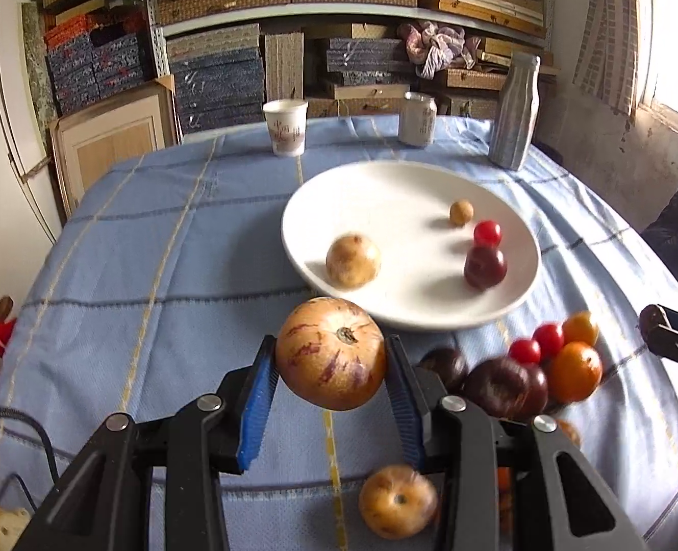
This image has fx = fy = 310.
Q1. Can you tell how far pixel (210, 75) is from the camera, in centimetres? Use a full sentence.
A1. From the viewpoint of this photo, pixel (210, 75) is 103 centimetres away.

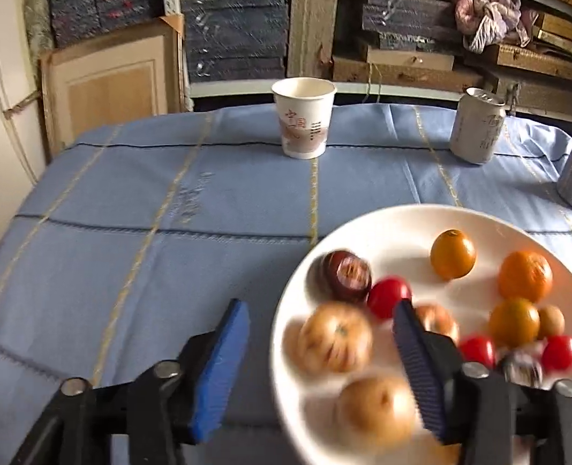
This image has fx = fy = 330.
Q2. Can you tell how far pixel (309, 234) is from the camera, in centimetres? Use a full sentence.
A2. From the viewpoint of this photo, pixel (309, 234) is 30 centimetres away.

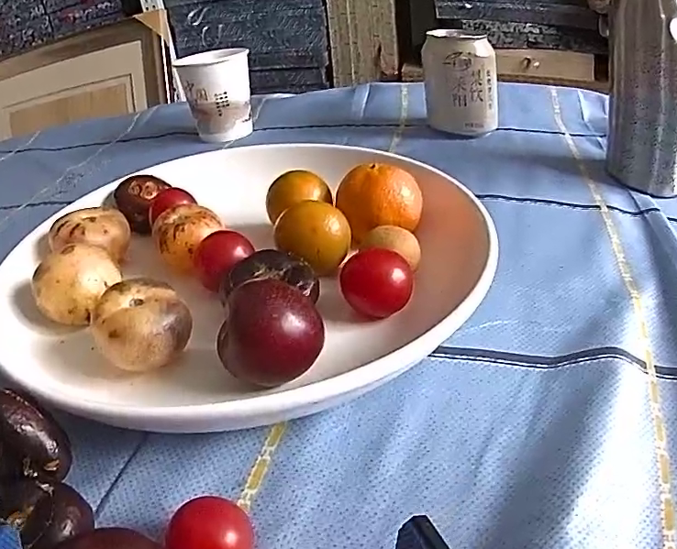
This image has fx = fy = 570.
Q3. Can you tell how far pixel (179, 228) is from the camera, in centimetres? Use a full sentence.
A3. From the viewpoint of this photo, pixel (179, 228) is 28 centimetres away.

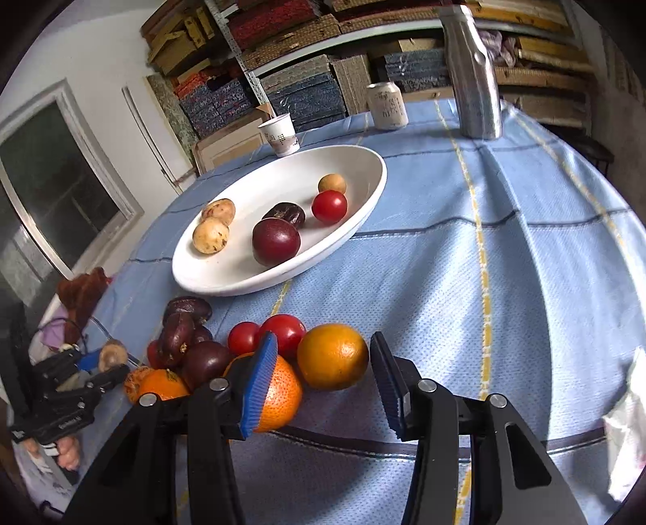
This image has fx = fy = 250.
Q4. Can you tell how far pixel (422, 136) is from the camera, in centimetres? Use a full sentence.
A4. From the viewpoint of this photo, pixel (422, 136) is 33 centimetres away.

